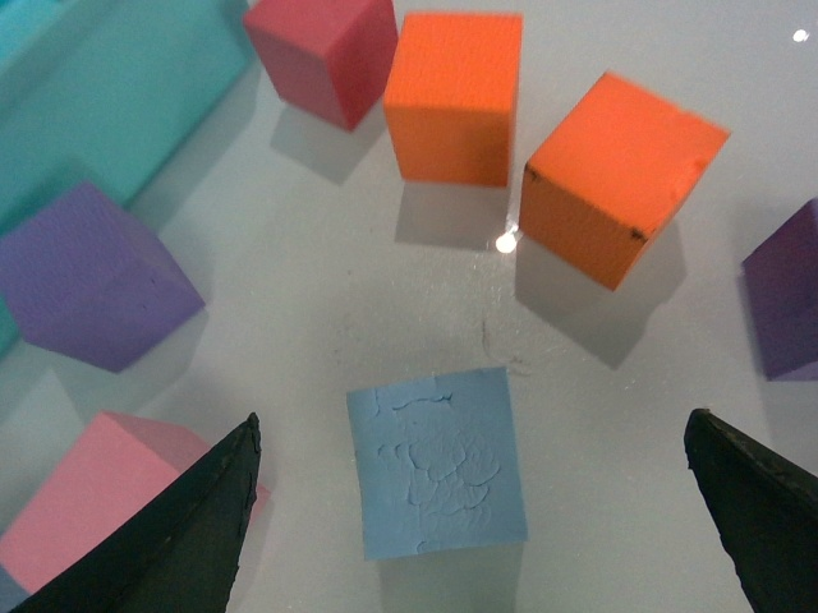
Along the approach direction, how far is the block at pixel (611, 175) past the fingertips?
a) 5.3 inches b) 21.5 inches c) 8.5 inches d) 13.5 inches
a
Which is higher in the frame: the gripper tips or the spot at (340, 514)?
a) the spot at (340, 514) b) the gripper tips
b
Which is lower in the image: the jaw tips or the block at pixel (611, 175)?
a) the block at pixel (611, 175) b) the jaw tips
b
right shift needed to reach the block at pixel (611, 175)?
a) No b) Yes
b
